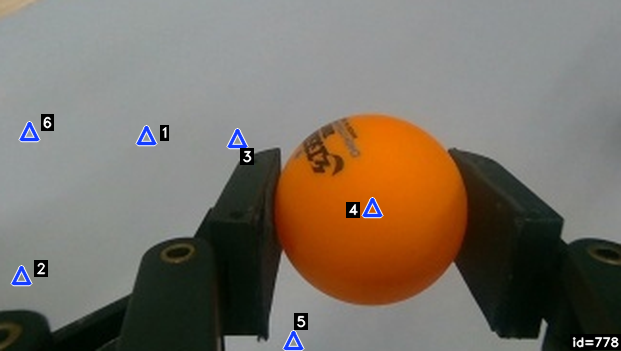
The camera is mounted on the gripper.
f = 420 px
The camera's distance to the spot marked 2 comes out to 21 cm.
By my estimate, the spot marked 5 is 21 cm from the camera.
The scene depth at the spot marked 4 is 8 cm.
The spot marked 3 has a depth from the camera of 25 cm.
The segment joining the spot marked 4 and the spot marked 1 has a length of 20 cm.
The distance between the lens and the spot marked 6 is 24 cm.
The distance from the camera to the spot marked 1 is 25 cm.
